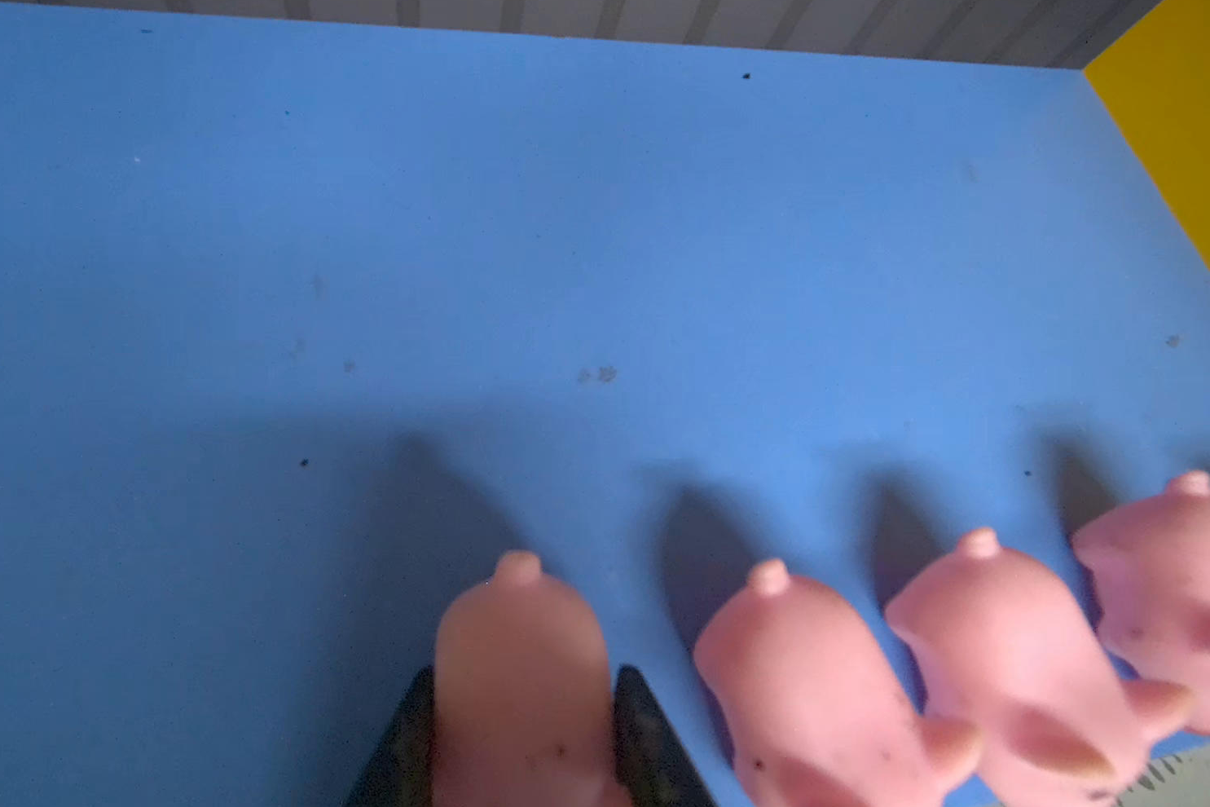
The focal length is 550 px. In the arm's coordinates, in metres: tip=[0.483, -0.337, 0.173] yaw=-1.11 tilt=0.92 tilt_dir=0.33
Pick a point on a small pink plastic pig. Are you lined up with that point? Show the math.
Small pink plastic pig: at (848, 770)
Spot straight below the gripper: (522, 703)
Error right in the picture ≈ 0.050 m
Error up in the picture ≈ -0.009 m
Picture right, in the arm's axes = (cos(yaw), sin(yaw)) = (cos(-1.11), sin(-1.11)) = (0.445, -0.896)
Picture up, in the arm's axes = (-sin(yaw), cos(yaw)) = (0.896, 0.445)
Move = error right · picture right + error up · picture up = 0.050 · (0.445, -0.896) + (-0.009) · (0.896, 0.445) = (0.014, -0.049) m
Target = tip + move = (0.483, -0.337) + (0.014, -0.049) = (0.497, -0.386) m
Distance to move = √(0.014² + (-0.049)²) = 0.051 m
Lined up (within 0.02 m)? 0.051 ≥ 0.02, so no
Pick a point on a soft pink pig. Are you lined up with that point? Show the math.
Soft pink pig: at (1174, 557)
Spot straight below the gripper: (522, 703)
Error right in the picture ≈ 0.140 m
Error up in the picture ≈ 0.023 m
Picture right, in the arm's axes = (cos(yaw), sin(yaw)) = (cos(-1.11), sin(-1.11)) = (0.445, -0.896)
Picture up, in the arm's axes = (-sin(yaw), cos(yaw)) = (0.896, 0.445)
Move = error right · picture right + error up · picture up = 0.140 · (0.445, -0.896) + 0.023 · (0.896, 0.445) = (0.083, -0.115) m
Target = tip + move = (0.483, -0.337) + (0.083, -0.115) = (0.566, -0.452) m
Distance to move = √(0.083² + (-0.115)²) = 0.142 m
Lined up (within 0.02 m)? 0.142 ≥ 0.02, so no
